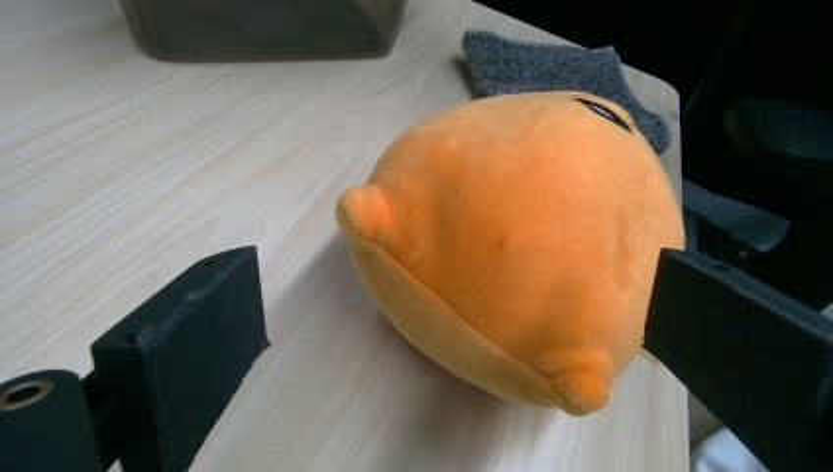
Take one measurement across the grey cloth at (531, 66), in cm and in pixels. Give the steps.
Actual size ≈ 16.9 cm
Edge pixels: (462, 44), (640, 102)
Size in the image = √((640 - 462)² + (102 - 44)²) = 187 px
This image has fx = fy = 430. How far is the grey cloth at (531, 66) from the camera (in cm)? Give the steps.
Distance = focal length × actual size / size in the image = 430 × 16.9 / 187 = 38.9 cm
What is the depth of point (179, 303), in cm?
6.7
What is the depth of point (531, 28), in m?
0.48
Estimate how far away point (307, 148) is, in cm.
27.2
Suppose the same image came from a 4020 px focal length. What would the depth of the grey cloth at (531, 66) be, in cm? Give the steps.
Distance = focal length × actual size / size in the image = 4020 × 16.9 / 187 = 363.3 cm
